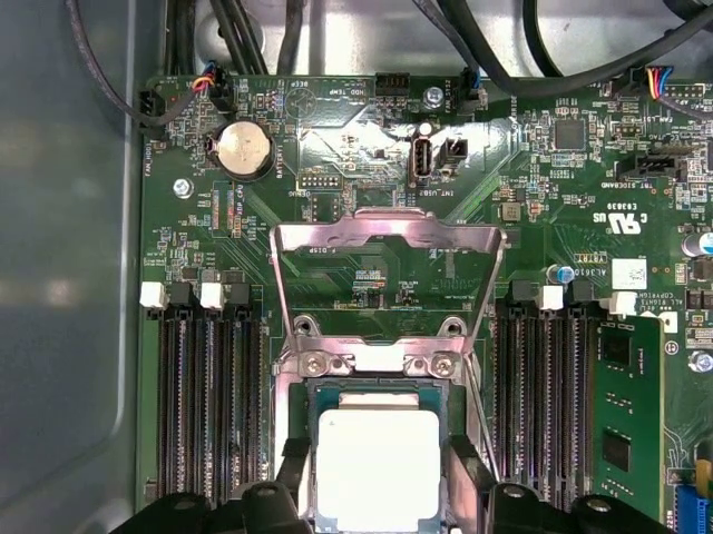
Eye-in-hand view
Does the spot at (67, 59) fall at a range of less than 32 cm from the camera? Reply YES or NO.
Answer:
YES
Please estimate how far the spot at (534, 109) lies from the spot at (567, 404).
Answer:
roughly 11.1 cm
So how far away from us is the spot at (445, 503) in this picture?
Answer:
roughly 15.6 cm
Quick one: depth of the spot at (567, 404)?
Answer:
roughly 15.9 cm
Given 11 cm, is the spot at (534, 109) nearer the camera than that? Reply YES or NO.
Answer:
NO
